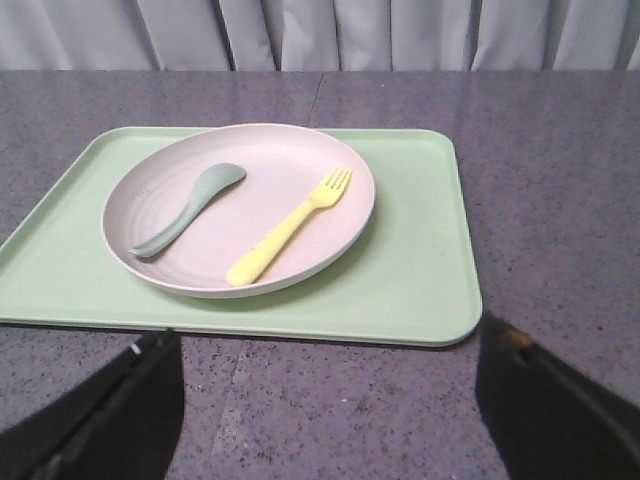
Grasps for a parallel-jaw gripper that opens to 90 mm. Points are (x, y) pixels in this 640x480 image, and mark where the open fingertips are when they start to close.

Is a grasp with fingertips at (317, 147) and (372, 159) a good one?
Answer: No

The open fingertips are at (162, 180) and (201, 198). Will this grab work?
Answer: No

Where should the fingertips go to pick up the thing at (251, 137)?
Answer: [[174, 194], [234, 205]]

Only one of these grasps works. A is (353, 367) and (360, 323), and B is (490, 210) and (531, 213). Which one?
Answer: A

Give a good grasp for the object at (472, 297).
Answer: [[443, 223], [477, 225]]

